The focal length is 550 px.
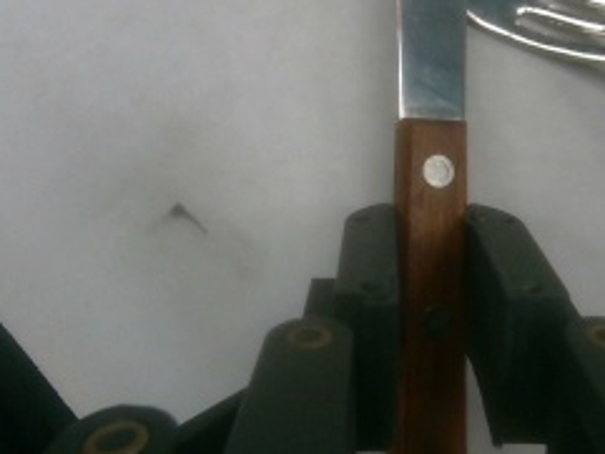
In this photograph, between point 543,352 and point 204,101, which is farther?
point 204,101

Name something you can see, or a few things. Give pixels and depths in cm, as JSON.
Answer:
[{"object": "knife", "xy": [430, 224], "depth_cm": 8.5}]

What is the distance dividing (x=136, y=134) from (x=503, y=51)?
83mm

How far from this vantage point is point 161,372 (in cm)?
12.6

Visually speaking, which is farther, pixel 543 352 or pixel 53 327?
pixel 53 327

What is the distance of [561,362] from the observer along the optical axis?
0.064 metres

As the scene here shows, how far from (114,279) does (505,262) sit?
3.48 inches

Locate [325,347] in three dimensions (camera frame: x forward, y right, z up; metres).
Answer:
(0.066, 0.003, -0.014)

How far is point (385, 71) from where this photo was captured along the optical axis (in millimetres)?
118

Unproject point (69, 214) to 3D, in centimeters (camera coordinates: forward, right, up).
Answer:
(12.9, -5.1, 0.3)

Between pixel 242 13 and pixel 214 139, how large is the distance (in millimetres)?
29

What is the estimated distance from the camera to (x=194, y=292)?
4.92 inches

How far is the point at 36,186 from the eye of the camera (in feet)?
0.427

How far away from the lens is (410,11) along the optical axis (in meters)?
0.090

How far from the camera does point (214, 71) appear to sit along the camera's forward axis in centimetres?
12.4

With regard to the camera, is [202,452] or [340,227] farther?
[340,227]

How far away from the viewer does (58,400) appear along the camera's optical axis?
0.131 metres
